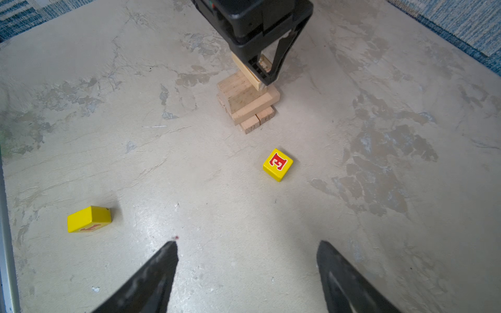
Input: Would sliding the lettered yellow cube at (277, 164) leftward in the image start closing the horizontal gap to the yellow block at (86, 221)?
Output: yes
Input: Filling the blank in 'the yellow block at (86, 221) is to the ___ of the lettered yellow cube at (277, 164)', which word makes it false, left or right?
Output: right
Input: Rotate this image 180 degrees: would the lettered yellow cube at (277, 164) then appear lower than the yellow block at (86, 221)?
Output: yes
